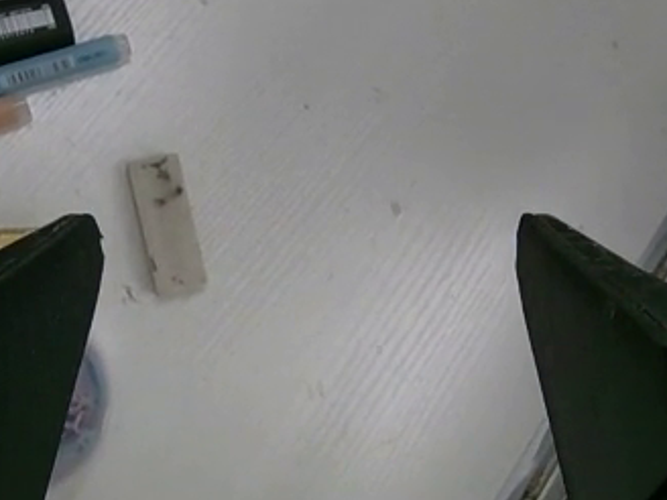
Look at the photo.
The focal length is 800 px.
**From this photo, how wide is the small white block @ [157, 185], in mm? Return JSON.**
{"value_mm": 20}

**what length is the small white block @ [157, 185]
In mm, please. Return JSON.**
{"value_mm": 55}

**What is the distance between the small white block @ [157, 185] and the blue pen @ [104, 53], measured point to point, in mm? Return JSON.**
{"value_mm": 57}

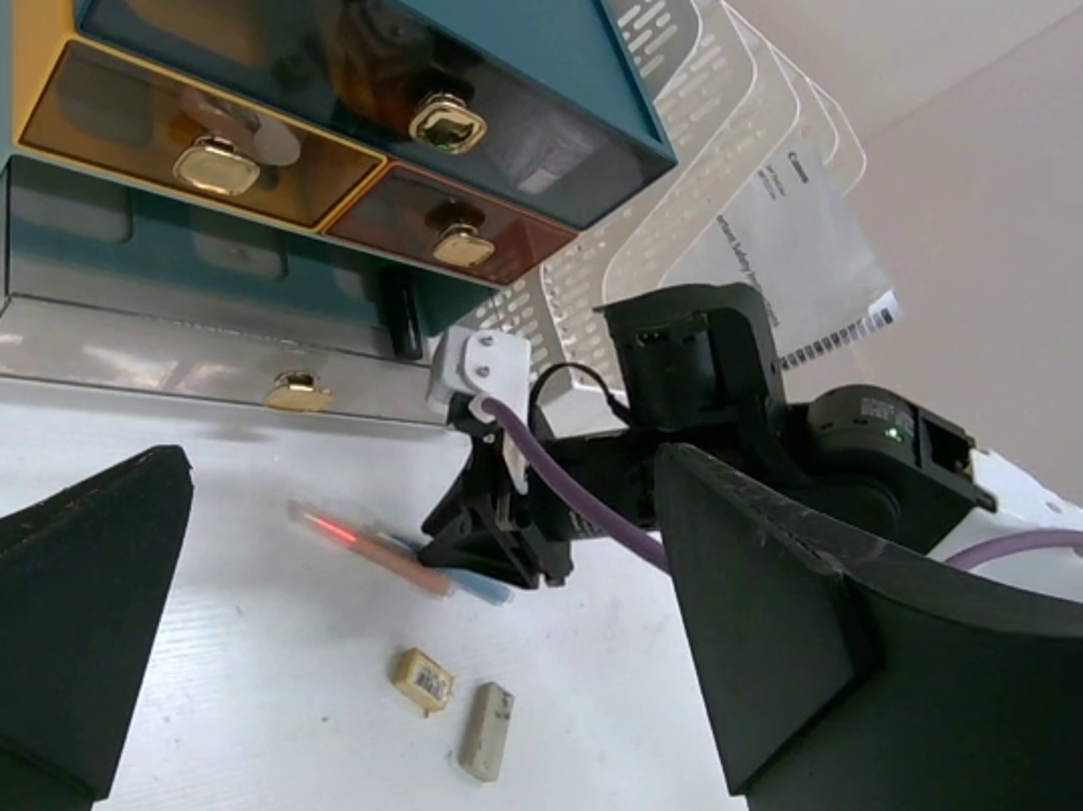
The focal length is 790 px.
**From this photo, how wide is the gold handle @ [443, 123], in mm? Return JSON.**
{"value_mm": 36}

